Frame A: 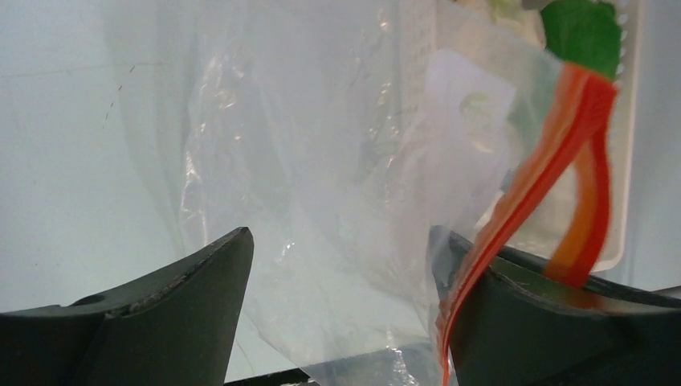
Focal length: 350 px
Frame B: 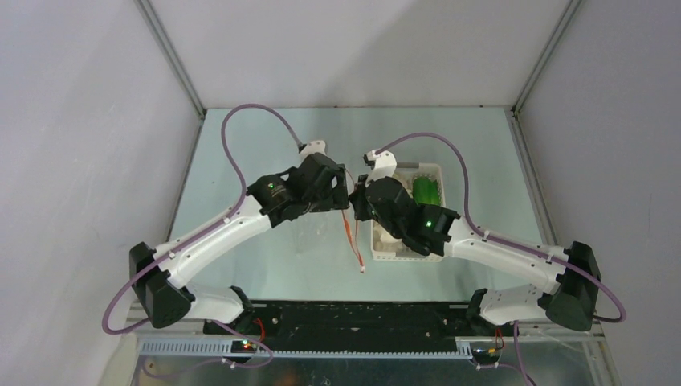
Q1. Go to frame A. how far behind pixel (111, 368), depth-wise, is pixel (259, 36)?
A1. Roughly 25.0 centimetres.

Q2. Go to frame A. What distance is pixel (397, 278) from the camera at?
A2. I'd estimate 36.7 centimetres.

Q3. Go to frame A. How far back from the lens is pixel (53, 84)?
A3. The depth is 27.9 centimetres.

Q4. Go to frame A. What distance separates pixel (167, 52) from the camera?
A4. About 29.5 centimetres.

